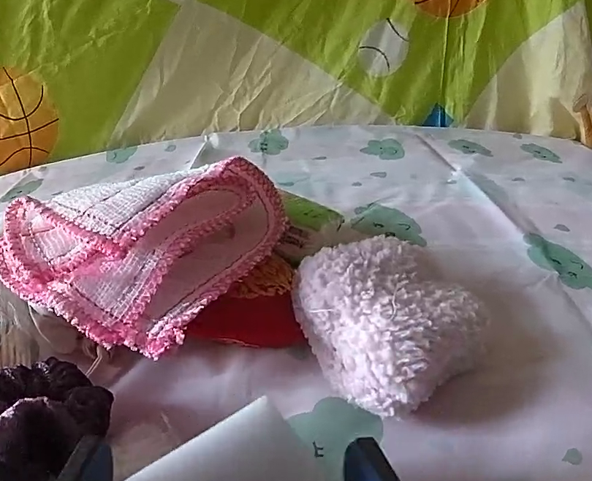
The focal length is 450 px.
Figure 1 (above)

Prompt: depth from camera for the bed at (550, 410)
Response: about 5.7 in

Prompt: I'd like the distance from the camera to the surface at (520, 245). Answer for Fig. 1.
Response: about 10.3 in

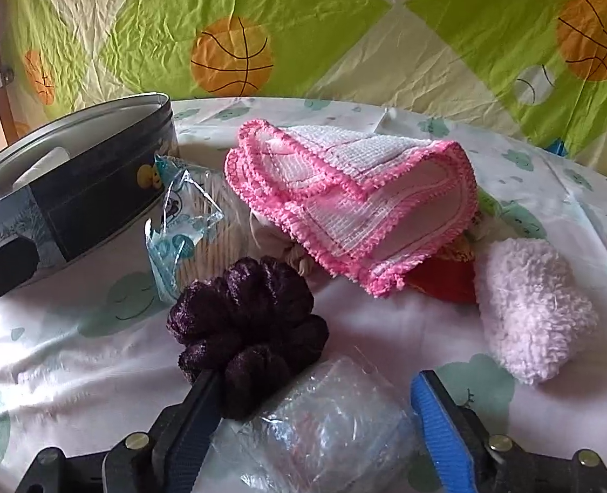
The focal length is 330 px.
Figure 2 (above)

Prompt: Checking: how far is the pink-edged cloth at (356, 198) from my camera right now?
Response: about 5.0 in

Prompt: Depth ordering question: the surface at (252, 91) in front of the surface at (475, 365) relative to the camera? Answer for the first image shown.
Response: no

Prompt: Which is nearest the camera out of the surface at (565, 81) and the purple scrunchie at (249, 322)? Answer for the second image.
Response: the purple scrunchie at (249, 322)

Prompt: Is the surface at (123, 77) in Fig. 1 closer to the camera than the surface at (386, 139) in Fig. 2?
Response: no

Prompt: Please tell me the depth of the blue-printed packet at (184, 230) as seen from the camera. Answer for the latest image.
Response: about 6.3 in

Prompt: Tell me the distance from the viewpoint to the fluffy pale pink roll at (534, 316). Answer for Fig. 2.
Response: about 4.3 in

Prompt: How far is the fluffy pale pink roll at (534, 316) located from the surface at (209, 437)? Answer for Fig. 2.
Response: about 5.1 in

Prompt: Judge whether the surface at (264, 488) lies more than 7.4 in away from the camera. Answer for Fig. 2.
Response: no

